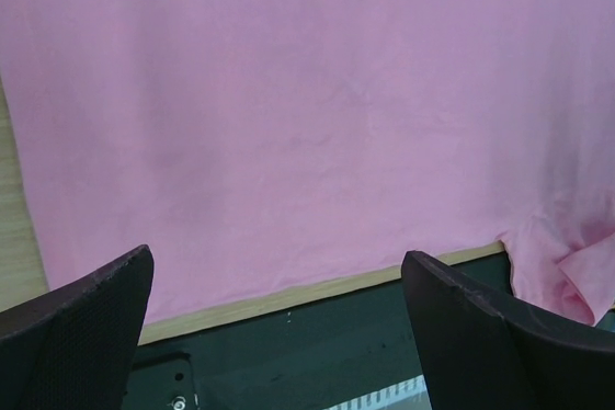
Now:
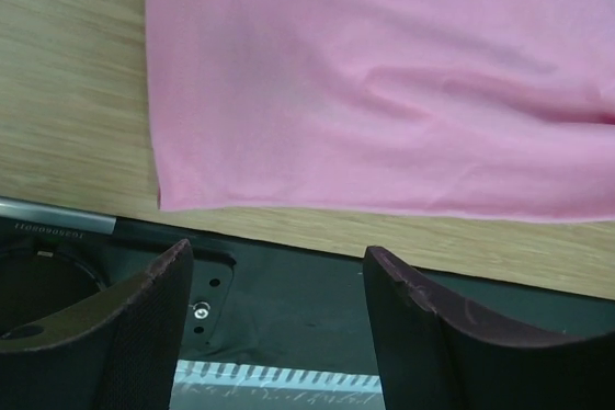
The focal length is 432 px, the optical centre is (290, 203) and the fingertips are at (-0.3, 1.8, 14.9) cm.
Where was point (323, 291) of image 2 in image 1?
[270, 346]
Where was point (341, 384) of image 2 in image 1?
out of view
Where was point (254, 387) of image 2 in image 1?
out of view
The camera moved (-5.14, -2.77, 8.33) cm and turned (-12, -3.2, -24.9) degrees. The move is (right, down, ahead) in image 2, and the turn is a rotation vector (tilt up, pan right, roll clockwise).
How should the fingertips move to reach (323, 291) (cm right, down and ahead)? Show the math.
In image 1: (270, 346)
Lens distortion: small
With the camera's turn undone = (270, 346) rotated by (12, 3.2, 24.9) degrees = (257, 238)
Parallax in x = 257 - 323 = -66 px
Pixels from centre = 257 - 290 = -33 px
Depth = (focal length * move right - pixels from centre * move ahead) / parallax = (432 * (-5.14) - (-33) * 8.33) / (-66) = (-2220.48 - (-274.89)) / (-66) = -1945.59 / (-66) = 29.5 cm
Right of the camera = (x - centre x) * depth / focal length = (323 - 290) * 29.5 / 432 = 2.3 cm
Down from the camera = (y - centre y) * depth / focal length = (291 - 203) * 29.5 / 432 = 6.0 cm
Offset = (right, down, depth) - fingertips = (2.3, 6.0, 29.5) - (-0.3, 1.8, 14.9) = (2.6, 4.2, 14.6) cm
Between the fingers? no
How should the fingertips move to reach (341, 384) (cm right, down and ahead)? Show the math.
In image 1: out of view, so can't triangulate
Estimated depth ≈ 34.3 cm
Right of the camera = (x - centre x) * depth / focal length = (341 - 290) * 34.3 / 432 = 4.0 cm
Down from the camera = (y - centre y) * depth / focal length = (384 - 203) * 34.3 / 432 = 14.4 cm
Offset = (right, down, depth) - fingertips = (4.0, 14.4, 34.3) - (-0.3, 1.8, 14.9) = (4.3, 12.6, 19.4) cm
Between the fingers? no
